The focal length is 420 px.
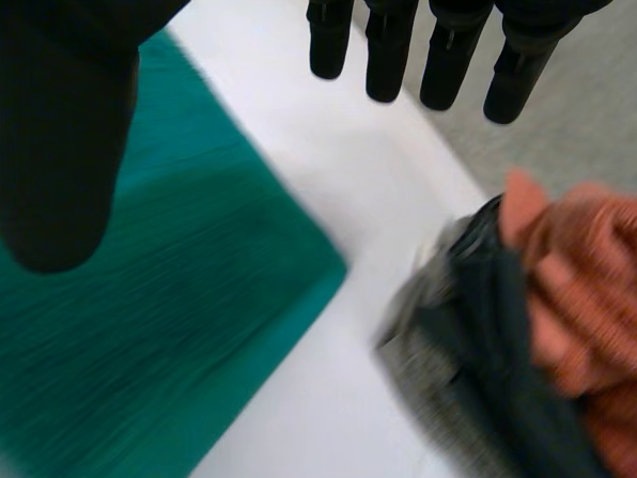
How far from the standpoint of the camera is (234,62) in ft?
1.011

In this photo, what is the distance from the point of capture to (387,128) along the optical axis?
0.460 metres

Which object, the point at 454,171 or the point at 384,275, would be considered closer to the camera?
the point at 384,275

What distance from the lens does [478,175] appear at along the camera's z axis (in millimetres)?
610

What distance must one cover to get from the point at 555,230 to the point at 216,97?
8.36 inches

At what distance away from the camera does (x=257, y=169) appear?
25.7 cm

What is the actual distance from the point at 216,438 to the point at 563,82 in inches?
22.40

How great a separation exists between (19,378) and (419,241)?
30.4 cm

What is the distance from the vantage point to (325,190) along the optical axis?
0.993ft

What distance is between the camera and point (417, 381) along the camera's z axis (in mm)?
232

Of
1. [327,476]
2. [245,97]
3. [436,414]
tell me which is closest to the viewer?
[327,476]

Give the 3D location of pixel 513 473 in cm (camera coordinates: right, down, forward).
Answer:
(9.7, 11.6, 20.9)

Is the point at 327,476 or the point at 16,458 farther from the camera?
the point at 327,476

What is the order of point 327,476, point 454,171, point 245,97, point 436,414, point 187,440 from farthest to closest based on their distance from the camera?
1. point 454,171
2. point 245,97
3. point 436,414
4. point 327,476
5. point 187,440

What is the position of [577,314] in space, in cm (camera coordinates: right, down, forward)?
(12.1, 3.5, 19.6)

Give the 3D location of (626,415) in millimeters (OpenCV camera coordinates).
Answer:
(146, 84, 200)

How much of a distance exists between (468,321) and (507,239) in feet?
0.262

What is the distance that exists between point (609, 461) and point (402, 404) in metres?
0.100

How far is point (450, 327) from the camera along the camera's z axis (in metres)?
0.213

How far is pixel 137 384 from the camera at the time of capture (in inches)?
5.55

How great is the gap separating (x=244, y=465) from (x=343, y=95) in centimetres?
35.2

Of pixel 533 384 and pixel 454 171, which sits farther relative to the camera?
pixel 454 171

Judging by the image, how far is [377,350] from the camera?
24.6cm
